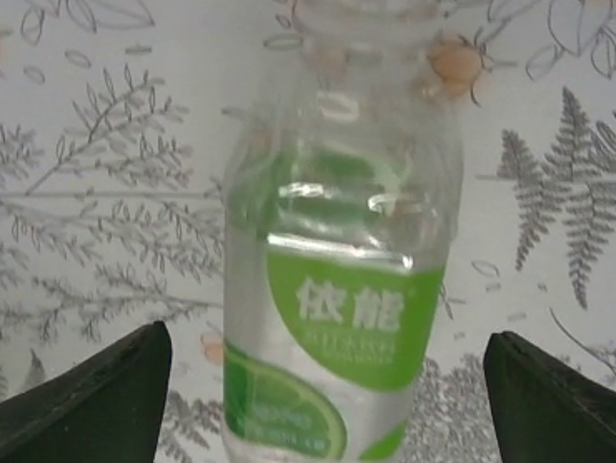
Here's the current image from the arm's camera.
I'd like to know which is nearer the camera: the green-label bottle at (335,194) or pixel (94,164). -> The green-label bottle at (335,194) is nearer the lens.
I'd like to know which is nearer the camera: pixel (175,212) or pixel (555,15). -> Pixel (555,15) is nearer the lens.
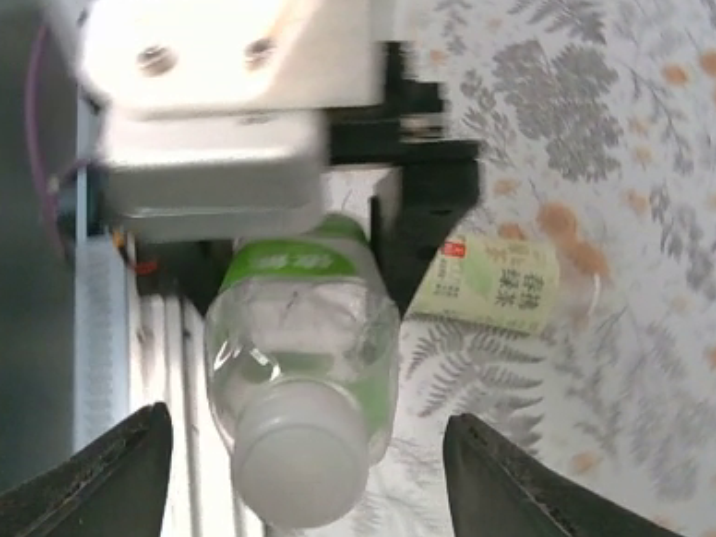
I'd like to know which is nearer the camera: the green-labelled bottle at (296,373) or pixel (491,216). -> The green-labelled bottle at (296,373) is nearer the lens.
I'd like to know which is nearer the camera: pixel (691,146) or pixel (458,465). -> Pixel (458,465) is nearer the lens.
